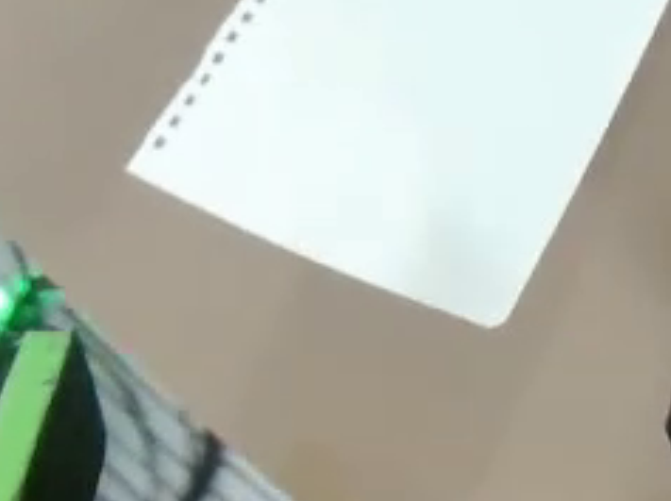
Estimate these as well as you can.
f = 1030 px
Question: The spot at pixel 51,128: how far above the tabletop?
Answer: About 0.0 inches

